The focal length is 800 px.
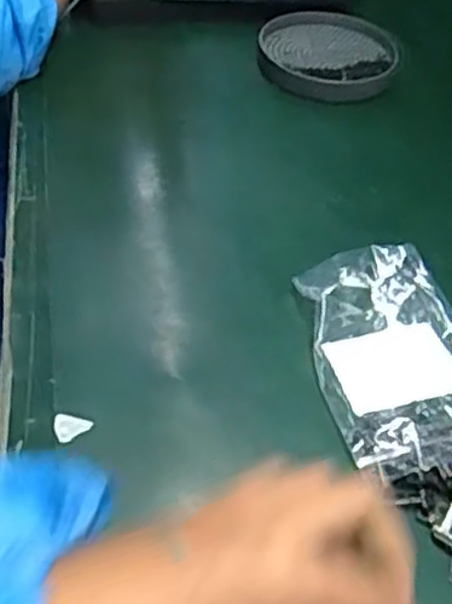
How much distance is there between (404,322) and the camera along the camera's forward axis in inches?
18.18

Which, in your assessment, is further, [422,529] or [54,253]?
[54,253]

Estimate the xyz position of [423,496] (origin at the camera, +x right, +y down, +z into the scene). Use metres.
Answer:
(0.095, 0.093, 0.386)

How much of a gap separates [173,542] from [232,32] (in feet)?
1.676

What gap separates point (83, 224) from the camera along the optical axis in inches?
20.76

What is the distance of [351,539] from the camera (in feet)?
0.946

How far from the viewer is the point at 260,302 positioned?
483mm

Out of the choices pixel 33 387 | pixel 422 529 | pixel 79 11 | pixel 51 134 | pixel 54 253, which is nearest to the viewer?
pixel 422 529

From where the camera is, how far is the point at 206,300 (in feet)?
1.596

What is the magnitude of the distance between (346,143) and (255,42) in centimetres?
14.5

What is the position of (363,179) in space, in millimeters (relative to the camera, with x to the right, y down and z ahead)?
(97, -87, 562)

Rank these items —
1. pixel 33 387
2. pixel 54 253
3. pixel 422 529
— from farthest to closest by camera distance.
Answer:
pixel 54 253
pixel 33 387
pixel 422 529

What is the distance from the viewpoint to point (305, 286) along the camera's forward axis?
0.473m

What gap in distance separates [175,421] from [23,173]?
0.747ft

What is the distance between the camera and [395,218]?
1.739ft

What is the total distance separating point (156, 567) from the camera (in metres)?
0.267

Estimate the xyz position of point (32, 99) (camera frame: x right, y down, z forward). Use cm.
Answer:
(-14.9, -15.5, 60.8)

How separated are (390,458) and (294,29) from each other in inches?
17.02

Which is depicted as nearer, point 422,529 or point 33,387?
point 422,529

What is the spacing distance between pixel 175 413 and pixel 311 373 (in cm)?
7.9

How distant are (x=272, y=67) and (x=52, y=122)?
0.611 feet

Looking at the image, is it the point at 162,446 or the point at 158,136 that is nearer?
the point at 162,446

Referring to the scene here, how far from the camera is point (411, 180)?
554mm
